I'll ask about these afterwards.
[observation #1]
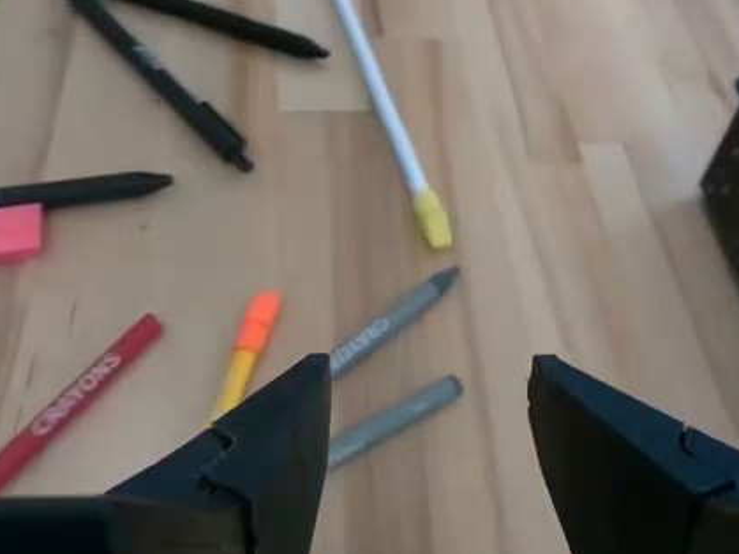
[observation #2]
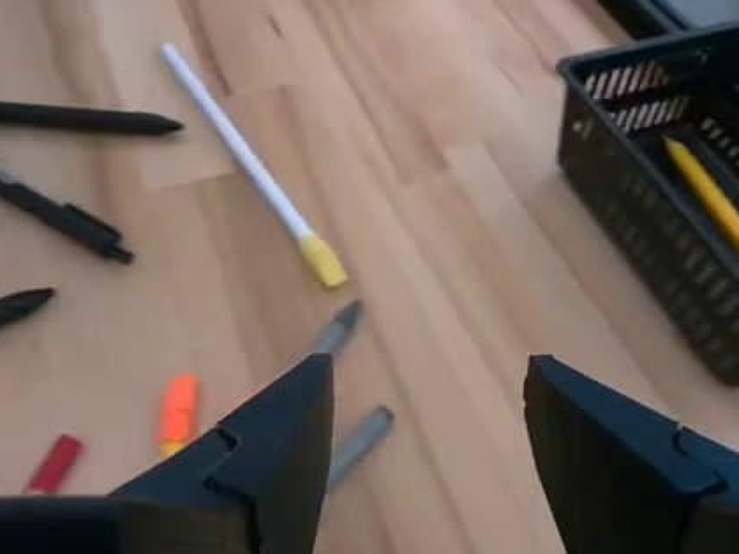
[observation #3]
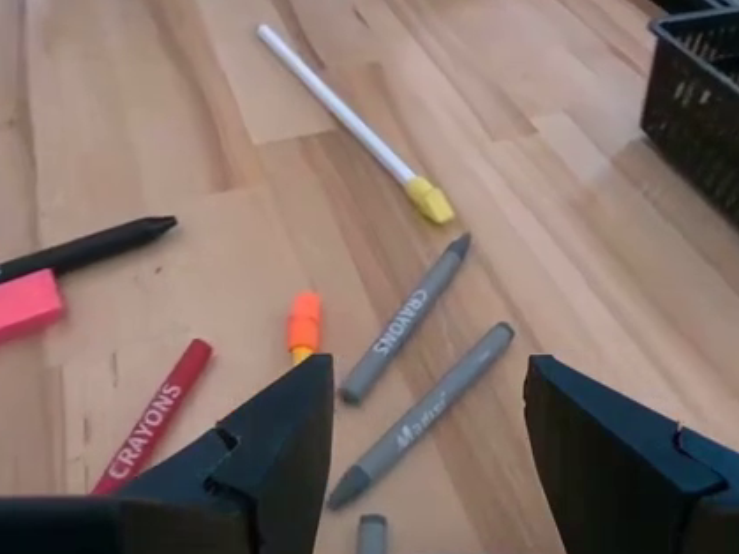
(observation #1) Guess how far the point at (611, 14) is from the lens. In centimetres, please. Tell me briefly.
It's roughly 31.6 centimetres from the lens.

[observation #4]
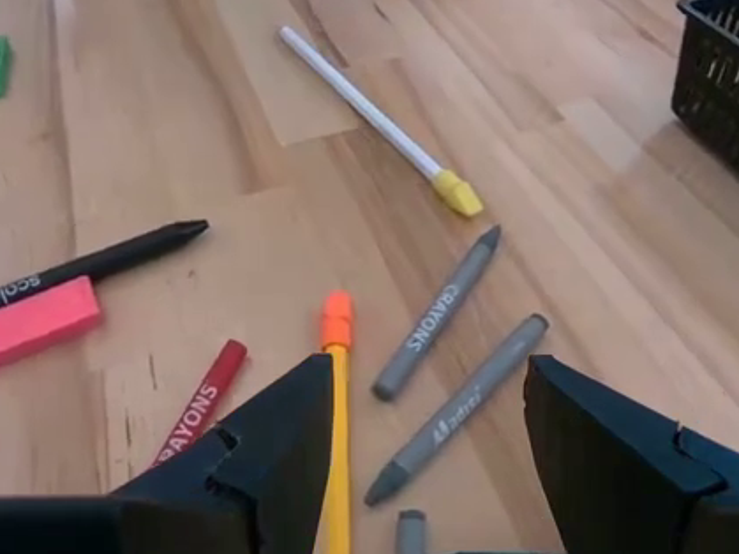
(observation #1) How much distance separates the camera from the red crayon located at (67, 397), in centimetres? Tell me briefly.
About 18.7 centimetres.

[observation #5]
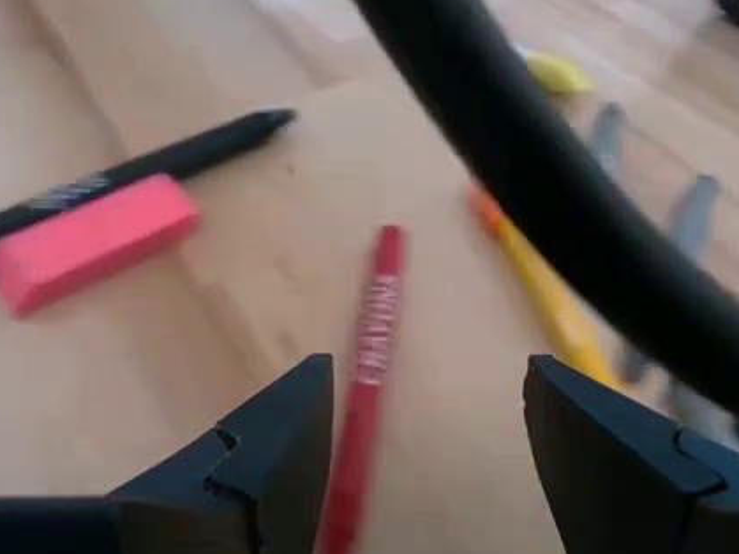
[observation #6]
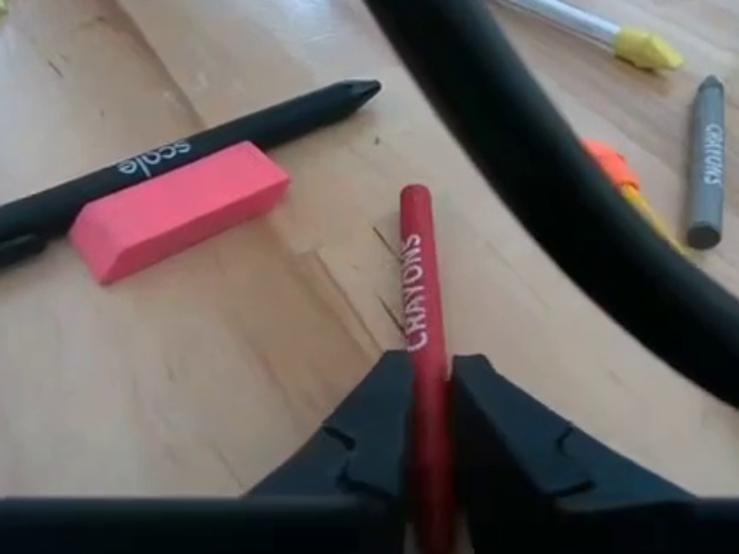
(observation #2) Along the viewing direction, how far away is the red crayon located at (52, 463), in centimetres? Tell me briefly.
Depth: 18.9 centimetres.

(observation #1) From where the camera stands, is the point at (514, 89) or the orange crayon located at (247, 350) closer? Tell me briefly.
The orange crayon located at (247, 350), by the look of it.

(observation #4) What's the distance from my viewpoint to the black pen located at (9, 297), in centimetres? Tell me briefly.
Depth: 20.7 centimetres.

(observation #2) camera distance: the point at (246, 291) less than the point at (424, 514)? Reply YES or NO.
NO

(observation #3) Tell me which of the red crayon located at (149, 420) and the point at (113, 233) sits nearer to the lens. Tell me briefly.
The red crayon located at (149, 420) is closer to the camera.

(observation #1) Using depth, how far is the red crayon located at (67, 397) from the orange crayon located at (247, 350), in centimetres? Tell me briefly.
It comes to 5.9 centimetres.

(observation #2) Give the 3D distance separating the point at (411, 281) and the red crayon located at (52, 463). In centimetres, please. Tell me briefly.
Just about 14.5 centimetres.

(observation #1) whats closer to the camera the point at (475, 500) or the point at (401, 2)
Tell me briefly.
The point at (475, 500) is nearer.

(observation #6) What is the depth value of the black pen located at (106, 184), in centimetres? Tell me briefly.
Roughly 12.3 centimetres from the viewpoint.

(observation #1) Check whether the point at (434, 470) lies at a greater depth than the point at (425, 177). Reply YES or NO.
NO

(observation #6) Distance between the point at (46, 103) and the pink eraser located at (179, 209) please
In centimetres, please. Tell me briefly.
Looks like 6.4 centimetres.

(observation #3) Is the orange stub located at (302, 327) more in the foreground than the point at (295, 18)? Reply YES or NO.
YES

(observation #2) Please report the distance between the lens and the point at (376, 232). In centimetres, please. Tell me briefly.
Roughly 25.4 centimetres from the viewpoint.

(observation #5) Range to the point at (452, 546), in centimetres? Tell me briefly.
10.9 centimetres or so.

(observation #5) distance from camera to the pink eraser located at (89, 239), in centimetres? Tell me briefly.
Approximately 14.3 centimetres.

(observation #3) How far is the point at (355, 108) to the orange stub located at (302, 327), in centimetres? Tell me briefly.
Just about 13.9 centimetres.

